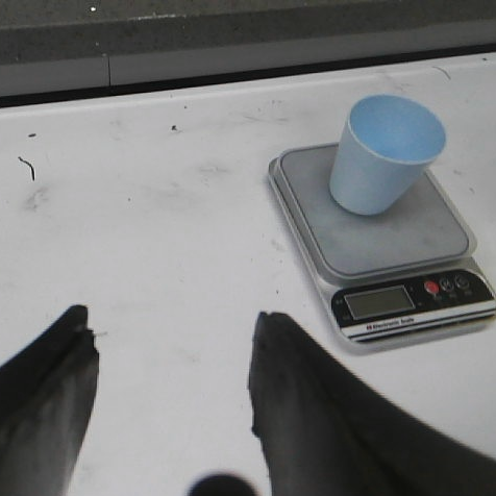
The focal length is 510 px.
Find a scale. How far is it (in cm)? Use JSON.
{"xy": [398, 278], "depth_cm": 43.0}
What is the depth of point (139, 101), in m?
0.56
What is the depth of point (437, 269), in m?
0.44
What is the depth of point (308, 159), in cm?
47.7
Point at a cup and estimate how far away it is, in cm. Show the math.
Pixel: (394, 135)
Edge pixels: (345, 123), (413, 183)
Apparent size = √((413 - 345)² + (183 - 123)²) = 91 px
True size ≈ 7.1 cm
Depth = focal length × true size / apparent size = 510 × 7.1 / 91 = 39.8 cm
